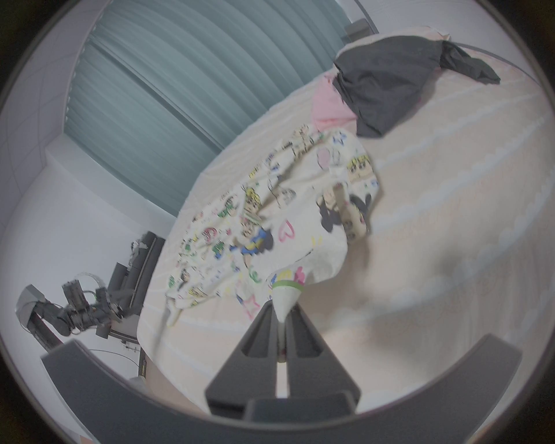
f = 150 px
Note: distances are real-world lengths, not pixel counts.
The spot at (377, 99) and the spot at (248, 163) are 0.41 metres apart.
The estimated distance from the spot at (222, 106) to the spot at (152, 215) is 1.93 metres.
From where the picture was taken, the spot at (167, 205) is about 2.04 metres away.
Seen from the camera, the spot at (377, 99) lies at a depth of 0.18 metres.
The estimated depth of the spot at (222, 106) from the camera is 1.12 metres.
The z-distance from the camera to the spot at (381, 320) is 0.09 metres.
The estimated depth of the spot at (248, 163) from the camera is 0.49 metres.
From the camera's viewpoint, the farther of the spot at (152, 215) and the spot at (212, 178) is the spot at (152, 215).
